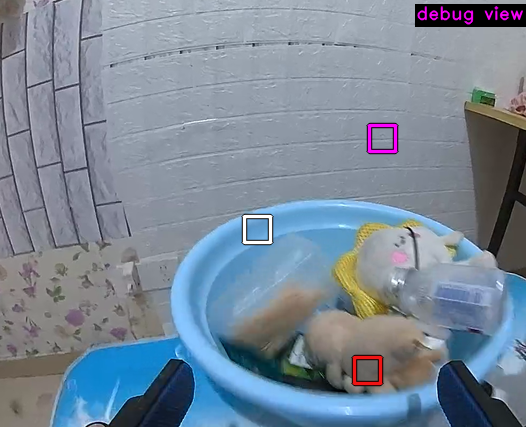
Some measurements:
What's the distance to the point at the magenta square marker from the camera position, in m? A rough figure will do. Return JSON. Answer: {"value_m": 0.77}
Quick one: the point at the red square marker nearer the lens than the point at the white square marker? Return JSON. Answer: {"value": true}
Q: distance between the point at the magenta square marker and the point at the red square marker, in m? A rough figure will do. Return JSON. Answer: {"value_m": 0.71}
